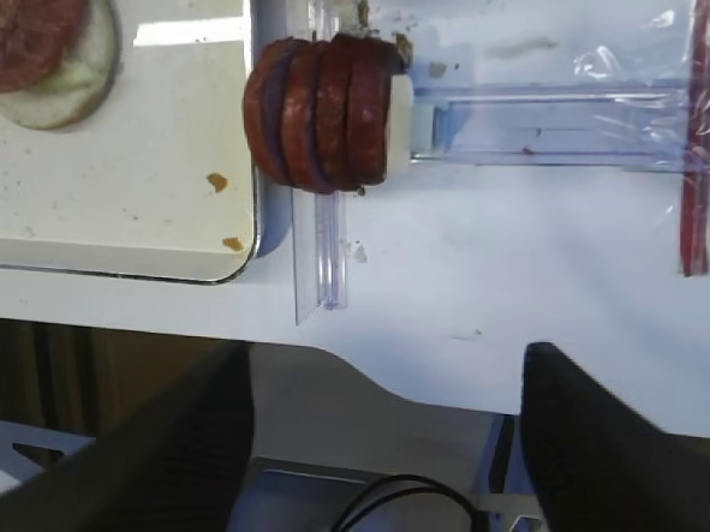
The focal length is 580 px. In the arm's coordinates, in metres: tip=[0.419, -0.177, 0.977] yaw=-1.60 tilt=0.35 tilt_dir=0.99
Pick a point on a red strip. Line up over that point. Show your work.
Red strip: at (705, 135)
Spot straight below the gripper: (488, 229)
Offset right in the image ≈ 0.088 m
Offset up in the image ≈ 0.045 m
Image right, in the arm's axes = (cos(yaw), sin(yaw)) = (cos(-1.60), sin(-1.60)) = (-0.029, -1.000)
Image up, in the arm's axes = (-sin(yaw), cos(yaw)) = (1.000, -0.029)
Move = offset right × image right + offset up × image up = 0.088 × (-0.029, -1.000) + 0.045 × (1.000, -0.029) = (0.042, -0.089) m
New position = tip + move = (0.419, -0.177) + (0.042, -0.089) = (0.461, -0.266) m
Length of the move = √(0.042² + (-0.089)²) = 0.098 m
Lined up already (within 0.02 m)? 0.098 ≥ 0.02, so no
